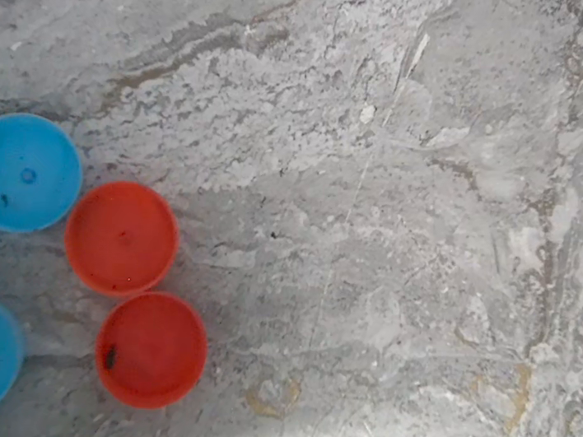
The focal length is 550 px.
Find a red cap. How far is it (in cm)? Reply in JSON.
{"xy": [150, 351], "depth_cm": 13.8}
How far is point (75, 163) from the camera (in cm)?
13.4
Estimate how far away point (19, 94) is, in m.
0.139
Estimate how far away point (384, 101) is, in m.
0.162
